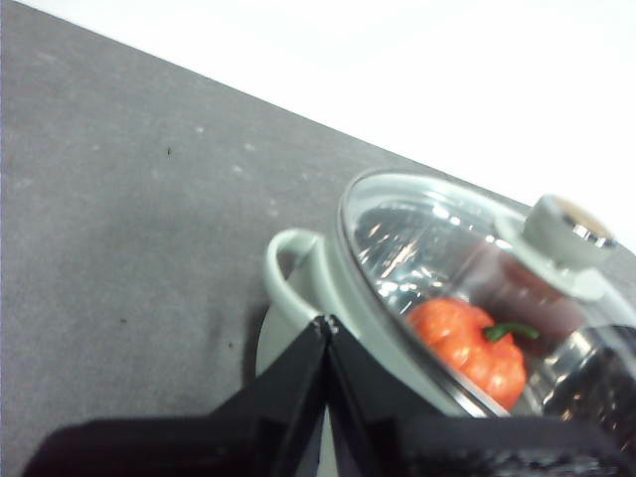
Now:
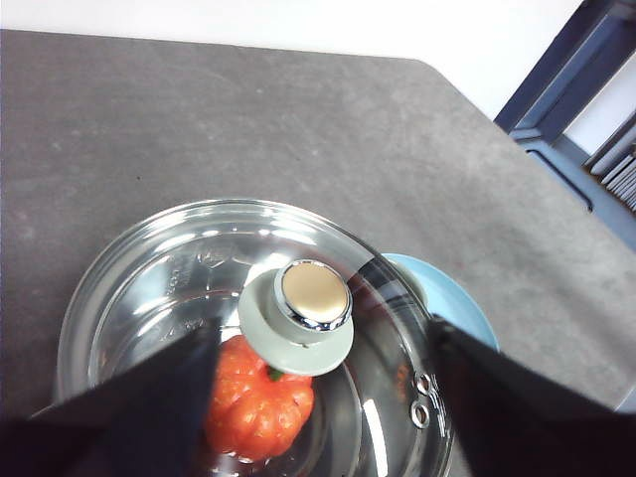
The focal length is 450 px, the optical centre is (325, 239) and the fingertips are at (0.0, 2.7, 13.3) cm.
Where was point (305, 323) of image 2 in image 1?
[574, 230]
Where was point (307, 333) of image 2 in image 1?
[574, 240]
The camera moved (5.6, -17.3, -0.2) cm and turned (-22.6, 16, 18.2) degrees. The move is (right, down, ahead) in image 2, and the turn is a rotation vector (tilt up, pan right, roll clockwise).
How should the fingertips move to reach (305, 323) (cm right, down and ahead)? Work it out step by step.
Same point in image 1: (574, 230)
Lens distortion: small
Without the rotation = (574, 230) rotated by (22.6, -16, -18.2) degrees = (405, -8)
Disparity in y = -8 − 323 = -331 px
Pixels from centre = -8 − 239 = -247 px
Depth = (focal length × move down − pixels from centre × move ahead) ÷ disparity = (450 × (-17.3) − (-247) × (-0.2)) ÷ (-331) = (-7785 − 49.4) ÷ (-331) = -7834.4 ÷ (-331) = 23.7 cm
Right of the camera = (x − centre x) × depth ÷ focal length = (305 − 325) × 23.7 ÷ 450 = -1.1 cm
Down from the camera = (y − centre y) × depth ÷ focal length = (323 − 239) × 23.7 ÷ 450 = 4.4 cm
From the fingertips = (right, down, depth) − fingertips = (-1.1, 4.4, 23.7) − (0.0, 2.7, 13.3) = (-1.1, 1.7, 10.4) cm
Between the fingers? no
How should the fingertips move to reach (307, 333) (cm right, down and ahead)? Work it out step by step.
Same point in image 1: (574, 240)
Lens distortion: small
Without the rotation = (574, 240) rotated by (22.6, -16, -18.2) degrees = (406, 3)
Disparity in y = 3 − 333 = -330 px
Pixels from centre = 3 − 239 = -236 px
Depth = (focal length × move down − pixels from centre × move ahead) ÷ disparity = (450 × (-17.3) − (-236) × (-0.2)) ÷ (-330) = (-7785 − 47.2) ÷ (-330) = -7832.2 ÷ (-330) = 23.7 cm
Right of the camera = (x − centre x) × depth ÷ focal length = (307 − 325) × 23.7 ÷ 450 = -0.9 cm
Down from the camera = (y − centre y) × depth ÷ focal length = (333 − 239) × 23.7 ÷ 450 = 5.0 cm
From the fingertips = (right, down, depth) − fingertips = (-0.9, 5.0, 23.7) − (0.0, 2.7, 13.3) = (-0.9, 2.3, 10.4) cm
Between the fingers? no
